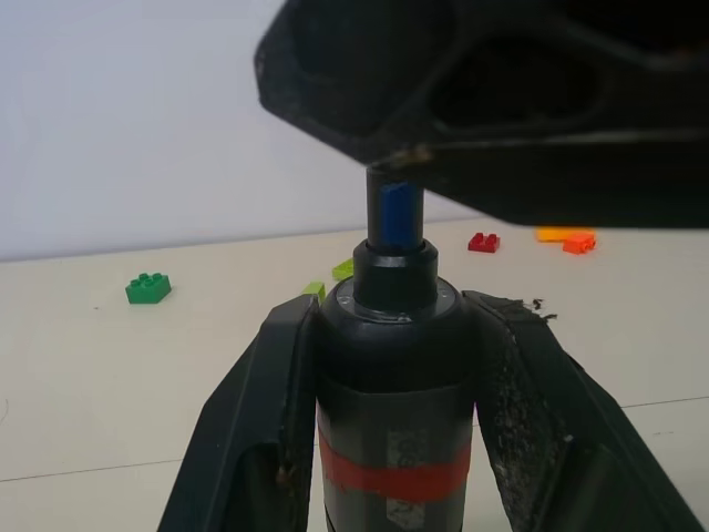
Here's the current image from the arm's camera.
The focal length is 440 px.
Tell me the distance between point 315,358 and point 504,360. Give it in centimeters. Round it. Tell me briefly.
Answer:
Around 3 centimeters.
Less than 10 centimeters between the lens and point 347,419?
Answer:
yes
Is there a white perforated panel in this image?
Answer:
no
